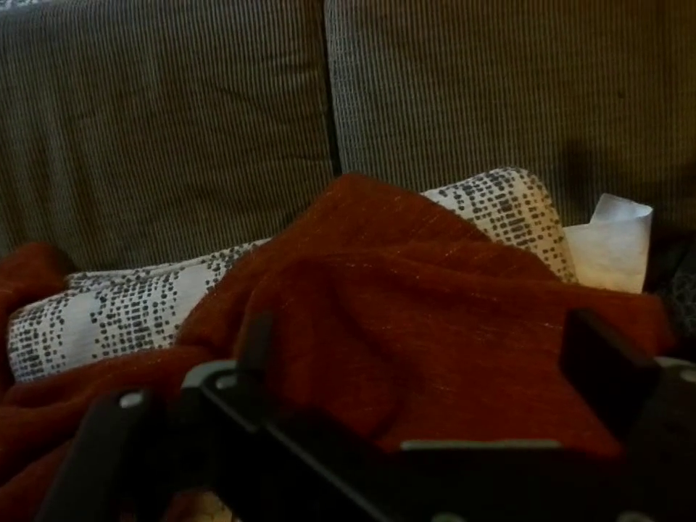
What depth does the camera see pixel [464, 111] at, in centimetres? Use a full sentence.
The distance between the camera and pixel [464, 111] comes out to 58.5 cm.
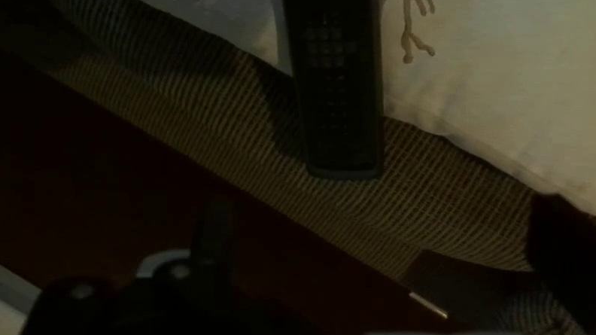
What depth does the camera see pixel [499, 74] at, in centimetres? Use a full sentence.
The distance between the camera and pixel [499, 74] comes out to 33.3 cm.
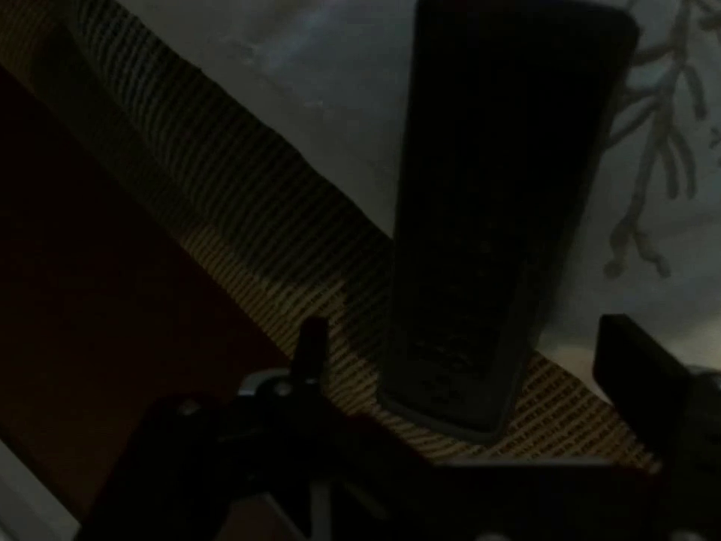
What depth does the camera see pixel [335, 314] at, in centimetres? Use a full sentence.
The distance between the camera and pixel [335, 314] comes out to 25.6 cm.
